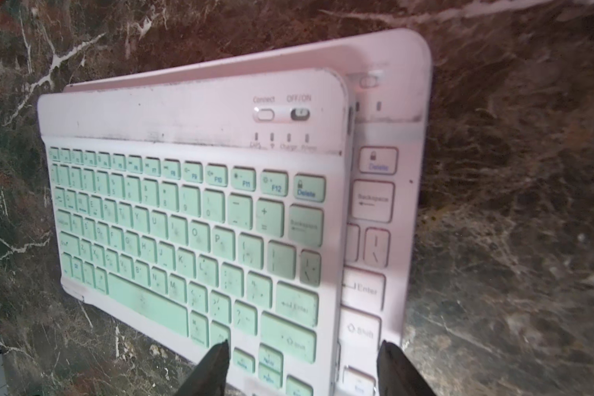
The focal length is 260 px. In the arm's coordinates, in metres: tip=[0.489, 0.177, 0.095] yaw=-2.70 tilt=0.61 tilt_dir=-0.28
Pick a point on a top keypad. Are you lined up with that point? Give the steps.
Top keypad: pixel (190, 225)
Where the gripper would land, going straight down: (324, 328)
Error right in the picture ≈ -0.073 m
Error up in the picture ≈ 0.038 m
Picture right, in the arm's axes = (cos(yaw), sin(yaw)) = (cos(-2.70), sin(-2.70)) = (-0.904, -0.427)
Picture up, in the arm's axes = (-sin(yaw), cos(yaw)) = (0.427, -0.904)
Move = error right × picture right + error up × picture up = -0.073 × (-0.904, -0.427) + 0.038 × (0.427, -0.904) = (0.082, -0.003) m
Target = tip + move = (0.489, 0.177) + (0.082, -0.003) = (0.571, 0.174) m
Length of the move = √(0.082² + (-0.003)²) = 0.082 m
Lined up (within 0.02 m)? 0.082 ≥ 0.02, so no
